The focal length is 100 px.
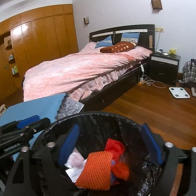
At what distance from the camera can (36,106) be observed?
1.605 feet

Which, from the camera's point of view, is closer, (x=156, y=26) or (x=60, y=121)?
(x=60, y=121)

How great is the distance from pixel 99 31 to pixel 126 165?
2.860 m

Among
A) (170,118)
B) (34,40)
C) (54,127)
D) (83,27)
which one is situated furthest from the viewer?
(83,27)

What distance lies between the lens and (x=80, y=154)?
1.141 feet

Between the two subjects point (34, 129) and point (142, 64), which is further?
point (142, 64)

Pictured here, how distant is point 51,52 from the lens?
2.822m

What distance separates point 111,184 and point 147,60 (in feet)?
5.785

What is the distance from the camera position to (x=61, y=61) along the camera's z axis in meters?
1.518

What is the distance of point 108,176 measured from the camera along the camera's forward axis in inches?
8.13

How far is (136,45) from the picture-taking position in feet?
5.274

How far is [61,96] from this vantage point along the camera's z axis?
52.8 centimetres

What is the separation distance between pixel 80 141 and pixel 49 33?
11.425ft

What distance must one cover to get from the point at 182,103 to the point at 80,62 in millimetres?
1365

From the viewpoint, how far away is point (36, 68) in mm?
1539

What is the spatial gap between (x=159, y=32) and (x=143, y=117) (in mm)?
1601

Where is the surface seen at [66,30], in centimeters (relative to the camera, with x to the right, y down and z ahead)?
(-118.8, -236.4, 282.0)

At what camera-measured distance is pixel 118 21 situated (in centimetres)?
178.3

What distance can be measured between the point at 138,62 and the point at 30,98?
141.0cm

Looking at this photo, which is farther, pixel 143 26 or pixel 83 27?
pixel 83 27

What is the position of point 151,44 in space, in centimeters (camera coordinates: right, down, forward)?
(97.9, -102.2, 148.4)

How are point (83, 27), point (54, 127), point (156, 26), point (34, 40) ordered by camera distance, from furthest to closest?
point (83, 27) > point (34, 40) > point (156, 26) > point (54, 127)

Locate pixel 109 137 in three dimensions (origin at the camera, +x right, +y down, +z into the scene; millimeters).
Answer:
(39, 142, 334)
